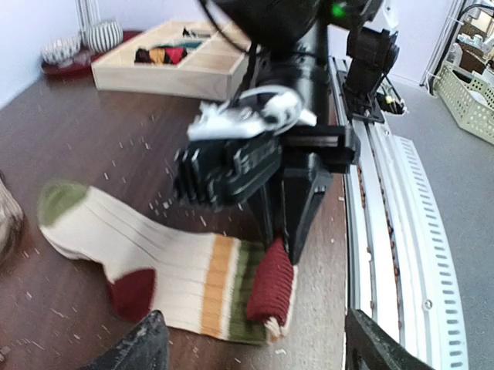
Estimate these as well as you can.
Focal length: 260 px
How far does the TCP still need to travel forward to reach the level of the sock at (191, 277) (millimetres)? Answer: 88 millimetres.
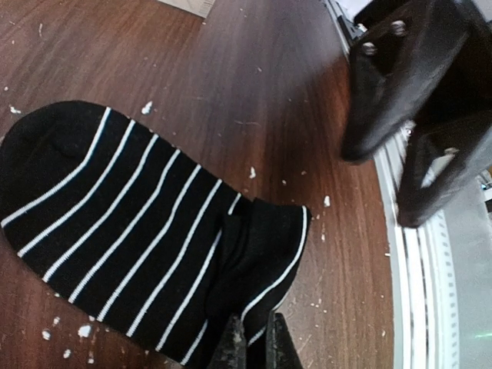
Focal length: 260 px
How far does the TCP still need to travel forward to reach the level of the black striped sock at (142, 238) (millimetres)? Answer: 12 millimetres.
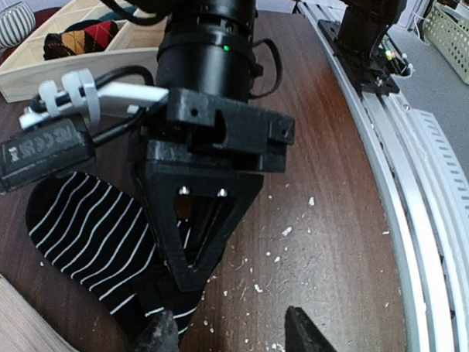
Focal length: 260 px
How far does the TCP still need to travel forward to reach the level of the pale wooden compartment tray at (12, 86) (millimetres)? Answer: 201 millimetres.
